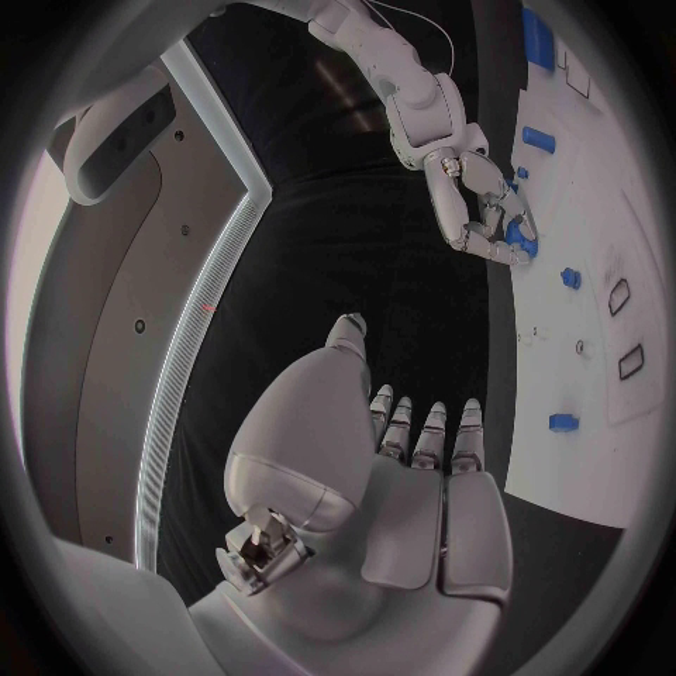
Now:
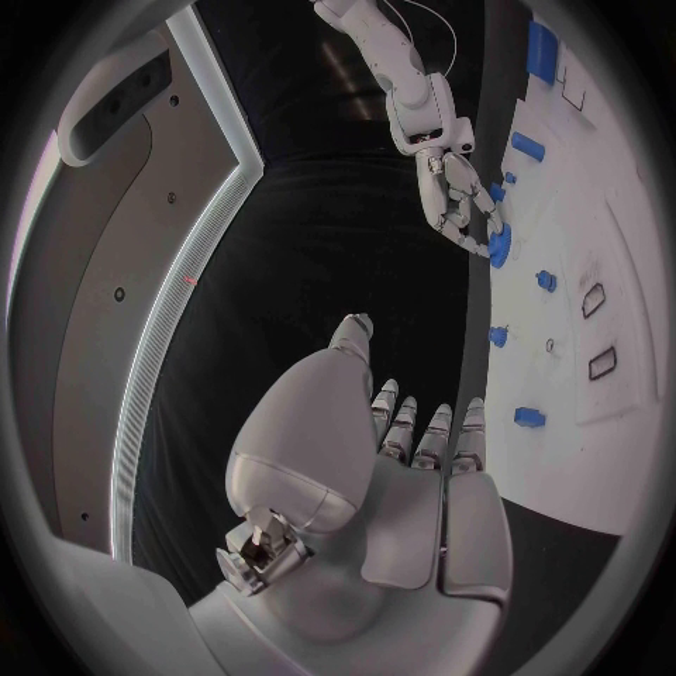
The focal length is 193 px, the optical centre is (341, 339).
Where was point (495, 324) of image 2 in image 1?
[521, 328]
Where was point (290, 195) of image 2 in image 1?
[301, 216]
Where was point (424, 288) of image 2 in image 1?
[442, 295]
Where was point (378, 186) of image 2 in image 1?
[387, 198]
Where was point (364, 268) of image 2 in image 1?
[380, 282]
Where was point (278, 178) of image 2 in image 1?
[287, 200]
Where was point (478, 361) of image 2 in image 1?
[505, 366]
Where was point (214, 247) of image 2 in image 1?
[230, 274]
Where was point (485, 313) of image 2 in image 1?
[508, 318]
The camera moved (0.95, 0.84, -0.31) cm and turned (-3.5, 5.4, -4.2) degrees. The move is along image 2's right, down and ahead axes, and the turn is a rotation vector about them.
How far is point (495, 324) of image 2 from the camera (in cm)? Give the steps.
In image 1: (521, 328)
Lens distortion: too large to triangulate
Depth ~ 20.4 cm
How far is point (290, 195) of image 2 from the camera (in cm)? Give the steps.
In image 1: (301, 216)
Lens distortion: too large to triangulate
Depth ~ 107.6 cm
